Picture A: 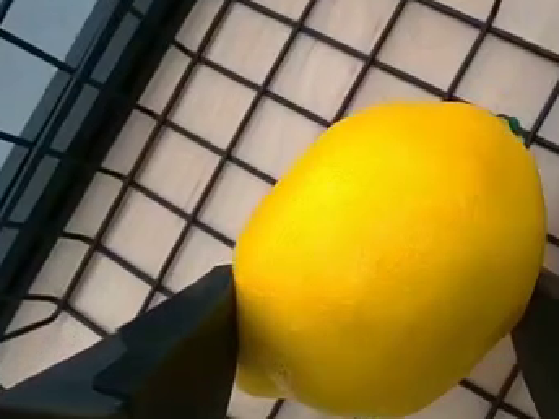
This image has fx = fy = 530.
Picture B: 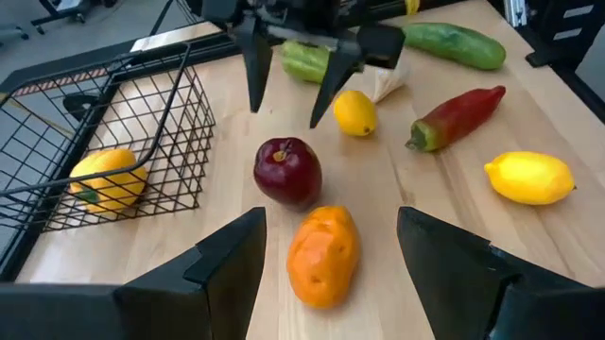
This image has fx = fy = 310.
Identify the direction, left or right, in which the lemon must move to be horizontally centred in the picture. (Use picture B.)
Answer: Left
